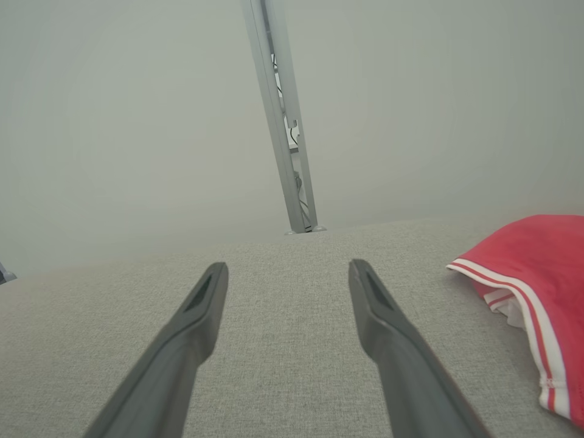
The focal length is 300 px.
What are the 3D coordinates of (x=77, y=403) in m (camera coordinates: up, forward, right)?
(-0.152, 0.226, -0.178)

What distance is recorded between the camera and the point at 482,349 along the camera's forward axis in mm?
214

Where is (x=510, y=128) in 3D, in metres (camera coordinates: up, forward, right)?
(0.186, 0.632, 0.449)

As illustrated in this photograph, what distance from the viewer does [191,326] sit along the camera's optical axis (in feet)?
0.252

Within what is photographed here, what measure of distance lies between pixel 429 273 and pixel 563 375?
0.456 feet

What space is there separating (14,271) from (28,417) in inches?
37.33

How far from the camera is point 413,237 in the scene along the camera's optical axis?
1.243ft

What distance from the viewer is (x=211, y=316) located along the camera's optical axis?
0.083 metres

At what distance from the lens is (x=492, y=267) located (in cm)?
25.3

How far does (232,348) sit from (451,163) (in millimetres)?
625

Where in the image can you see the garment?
(582,305)

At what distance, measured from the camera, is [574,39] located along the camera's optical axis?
1.852 feet

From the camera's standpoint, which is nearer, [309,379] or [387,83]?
[309,379]

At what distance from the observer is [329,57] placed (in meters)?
0.624

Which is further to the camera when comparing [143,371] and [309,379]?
[309,379]

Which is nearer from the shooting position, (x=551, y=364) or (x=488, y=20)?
(x=551, y=364)

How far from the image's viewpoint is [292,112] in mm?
667

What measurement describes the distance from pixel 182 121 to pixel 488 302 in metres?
0.673
